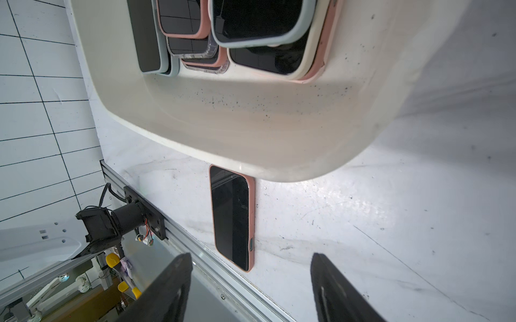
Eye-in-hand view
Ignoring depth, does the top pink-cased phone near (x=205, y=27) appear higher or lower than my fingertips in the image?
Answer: higher
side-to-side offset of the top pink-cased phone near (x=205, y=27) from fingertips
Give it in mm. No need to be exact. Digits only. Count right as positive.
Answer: -44
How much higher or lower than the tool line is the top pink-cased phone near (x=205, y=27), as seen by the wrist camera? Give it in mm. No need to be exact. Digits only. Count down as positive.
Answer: -116
